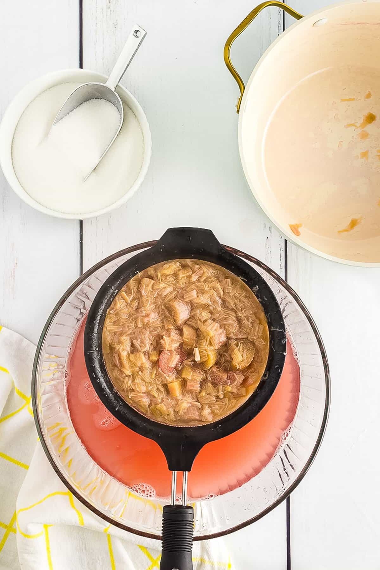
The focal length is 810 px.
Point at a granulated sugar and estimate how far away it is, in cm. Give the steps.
Pixel: (76, 152)
Edge pixels: (13, 138), (141, 167)
Span in the image = √((141 - 13)² + (167 - 138)²) = 131 px
True span ≈ 11.7 cm
Distance from the camera = focal length × true span / span in the image = 810 × 11.7 / 131 = 72.3 cm
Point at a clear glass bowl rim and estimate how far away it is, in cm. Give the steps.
Pixel: (325, 370)
Edge pixels: (34, 363), (327, 415)
Span in the image = √((327 - 34)² + (415 - 363)²) = 298 px
True span ≈ 25.9 cm
Distance from the camera = focal length × true span / span in the image = 810 × 25.9 / 298 = 70.4 cm
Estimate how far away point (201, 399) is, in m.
0.649
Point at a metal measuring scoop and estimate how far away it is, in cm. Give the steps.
Pixel: (107, 86)
Edge pixels: (85, 180), (142, 28)
Span in the image = √((142 - 85)² + (180 - 28)²) = 162 px
True span ≈ 14.3 cm
Distance from the camera = focal length × true span / span in the image = 810 × 14.3 / 162 = 71.5 cm
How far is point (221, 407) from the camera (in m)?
0.649
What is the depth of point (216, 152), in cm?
74.9
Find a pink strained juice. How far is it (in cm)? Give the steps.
Pixel: (150, 457)
Edge pixels: (75, 430), (278, 443)
Span in the image = √((278 - 75)² + (443 - 430)²) = 203 px
True span ≈ 17.8 cm
Distance from the camera = focal length × true span / span in the image = 810 × 17.8 / 203 = 71.0 cm
